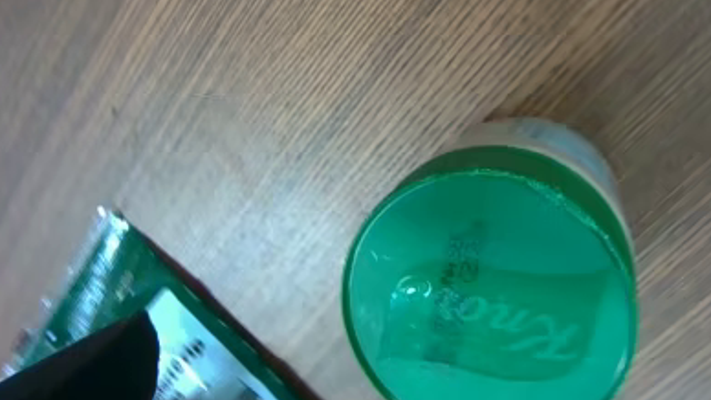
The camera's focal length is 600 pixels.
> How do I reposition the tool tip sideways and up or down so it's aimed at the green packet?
86 millimetres left and 125 millimetres down.
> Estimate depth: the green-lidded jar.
Roughly 124 millimetres.
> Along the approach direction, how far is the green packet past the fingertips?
Roughly 100 millimetres.
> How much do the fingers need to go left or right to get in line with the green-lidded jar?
10 millimetres right.
